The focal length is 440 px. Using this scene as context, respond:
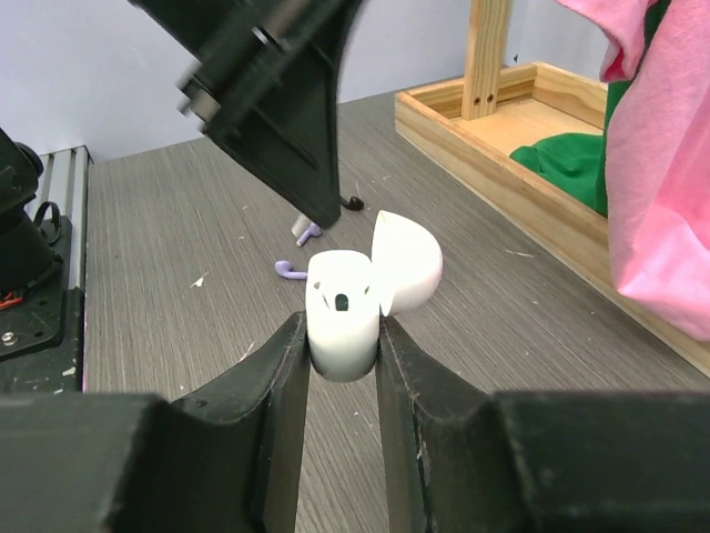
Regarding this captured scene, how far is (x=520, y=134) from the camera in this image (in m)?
0.557

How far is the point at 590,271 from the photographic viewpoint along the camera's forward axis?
35.4cm

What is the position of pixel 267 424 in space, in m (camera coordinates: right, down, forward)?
(-0.014, 0.027, 0.076)

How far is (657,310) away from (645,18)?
164 millimetres

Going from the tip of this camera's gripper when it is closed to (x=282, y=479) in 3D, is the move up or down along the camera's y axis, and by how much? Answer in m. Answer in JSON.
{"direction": "down", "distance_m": 0.025}

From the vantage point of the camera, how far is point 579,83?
56.2cm

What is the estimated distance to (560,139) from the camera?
0.502 metres

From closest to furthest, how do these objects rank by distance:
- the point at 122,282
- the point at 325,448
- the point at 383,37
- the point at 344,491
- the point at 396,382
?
the point at 396,382, the point at 344,491, the point at 325,448, the point at 122,282, the point at 383,37

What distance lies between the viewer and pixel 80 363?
336 mm

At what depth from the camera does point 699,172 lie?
0.839 feet

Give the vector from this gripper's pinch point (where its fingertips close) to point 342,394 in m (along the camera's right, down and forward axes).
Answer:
(-0.003, 0.067, 0.149)

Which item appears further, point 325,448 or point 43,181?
point 43,181

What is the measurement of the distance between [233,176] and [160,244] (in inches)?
5.56

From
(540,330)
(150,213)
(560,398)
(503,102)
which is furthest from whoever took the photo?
(503,102)

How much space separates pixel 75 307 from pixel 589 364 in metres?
0.416

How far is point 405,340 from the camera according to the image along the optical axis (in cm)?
11.7

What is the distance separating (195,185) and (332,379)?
1.516 ft

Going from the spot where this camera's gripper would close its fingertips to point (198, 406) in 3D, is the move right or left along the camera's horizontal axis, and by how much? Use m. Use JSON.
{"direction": "left", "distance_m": 0.022}

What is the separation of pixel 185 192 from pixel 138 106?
21.8 cm

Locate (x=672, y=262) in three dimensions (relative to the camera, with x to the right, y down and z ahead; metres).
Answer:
(0.198, -0.005, 0.264)

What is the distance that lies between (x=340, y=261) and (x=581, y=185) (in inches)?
16.10

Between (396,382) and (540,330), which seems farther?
(540,330)

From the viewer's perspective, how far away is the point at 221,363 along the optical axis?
0.326 m

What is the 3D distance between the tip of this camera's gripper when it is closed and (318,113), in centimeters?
11.1

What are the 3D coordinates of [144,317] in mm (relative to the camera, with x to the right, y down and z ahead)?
(-173, 39, 368)

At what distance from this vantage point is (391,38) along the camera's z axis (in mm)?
721

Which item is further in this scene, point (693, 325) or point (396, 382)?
point (693, 325)
